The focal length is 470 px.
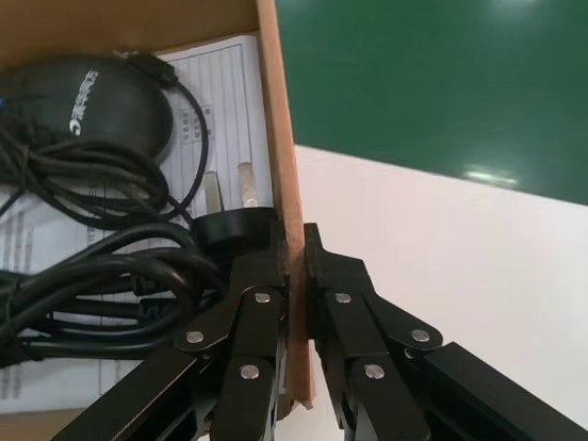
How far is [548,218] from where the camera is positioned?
0.354 meters

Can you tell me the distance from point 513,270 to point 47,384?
31.1 cm

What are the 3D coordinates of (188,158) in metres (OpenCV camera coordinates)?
(-0.050, -0.029, 0.217)

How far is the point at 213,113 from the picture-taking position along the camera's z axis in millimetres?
224

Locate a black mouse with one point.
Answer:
(81,110)

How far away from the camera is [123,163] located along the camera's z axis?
0.634ft

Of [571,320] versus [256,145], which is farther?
[571,320]

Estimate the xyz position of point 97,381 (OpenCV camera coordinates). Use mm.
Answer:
(-82, 67, 187)

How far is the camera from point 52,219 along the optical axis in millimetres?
215

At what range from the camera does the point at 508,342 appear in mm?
334

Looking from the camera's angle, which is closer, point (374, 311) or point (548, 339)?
point (374, 311)

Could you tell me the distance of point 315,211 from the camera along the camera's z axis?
387 millimetres

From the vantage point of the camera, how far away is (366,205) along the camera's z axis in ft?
1.251

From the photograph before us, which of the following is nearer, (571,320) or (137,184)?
(137,184)

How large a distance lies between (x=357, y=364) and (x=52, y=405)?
0.157 m

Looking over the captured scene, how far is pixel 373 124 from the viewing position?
58.2 centimetres

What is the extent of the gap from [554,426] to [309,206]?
1.038 feet

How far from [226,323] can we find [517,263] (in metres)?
0.302
